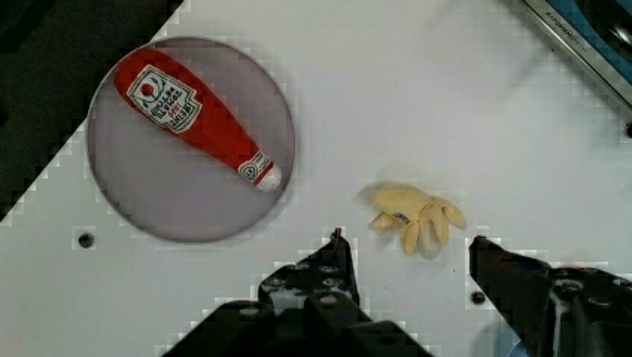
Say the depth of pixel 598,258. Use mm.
Around 587 mm
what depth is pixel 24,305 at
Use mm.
Around 566 mm
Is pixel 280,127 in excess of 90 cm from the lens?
No
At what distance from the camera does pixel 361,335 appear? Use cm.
Around 8.6 cm
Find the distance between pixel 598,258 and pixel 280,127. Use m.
Around 0.435 m
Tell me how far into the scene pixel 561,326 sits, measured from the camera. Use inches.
Around 4.7 in
